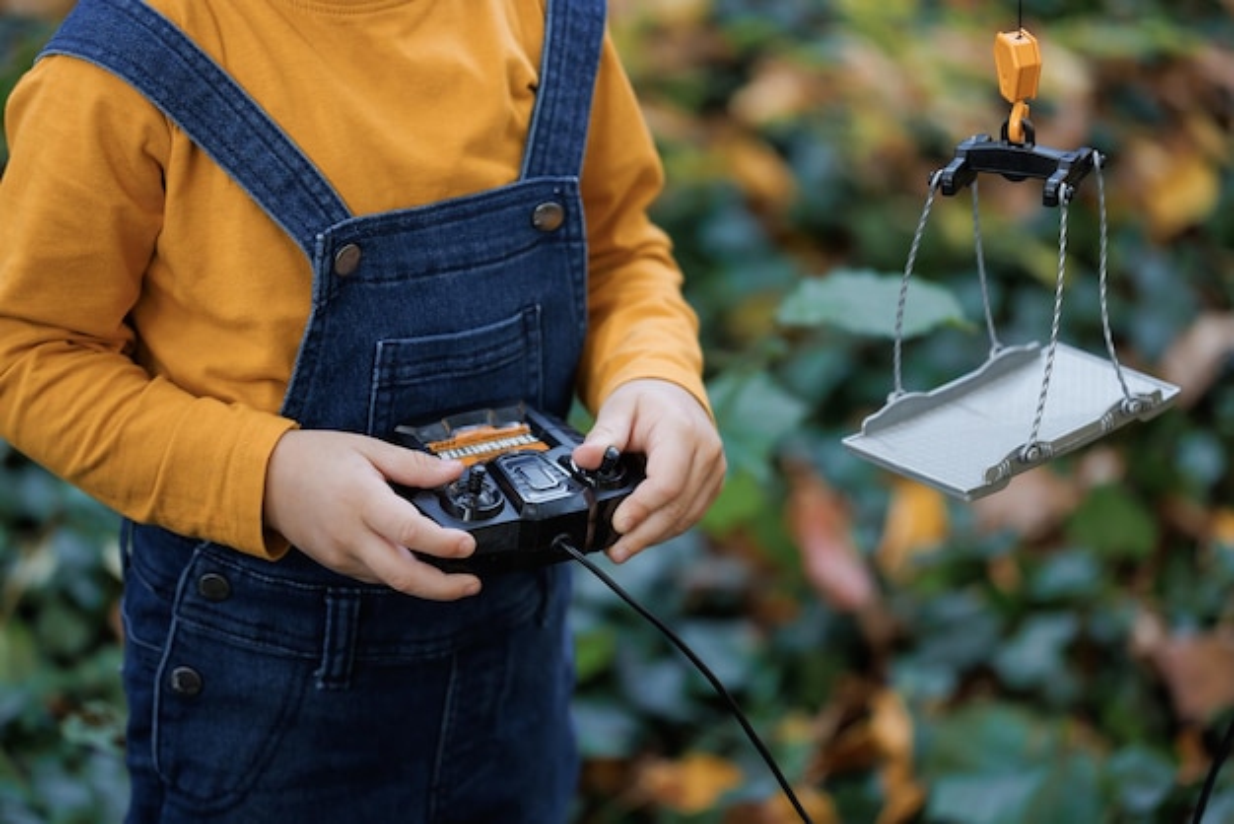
bigger (the green leaf near 868,304 or the white tray near 1002,418):
white tray
more remote of the green leaf near 868,304 and the white tray near 1002,418:
green leaf
